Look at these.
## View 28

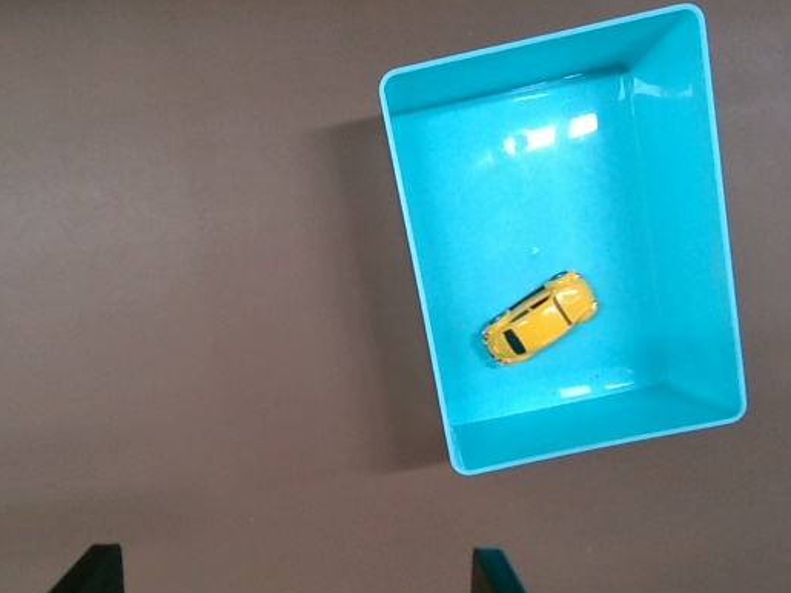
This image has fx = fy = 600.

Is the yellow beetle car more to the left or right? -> right
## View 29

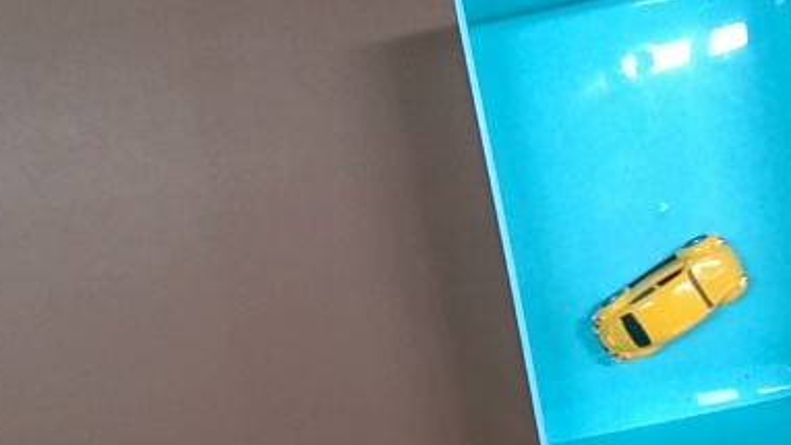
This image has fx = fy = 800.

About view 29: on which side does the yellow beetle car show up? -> right
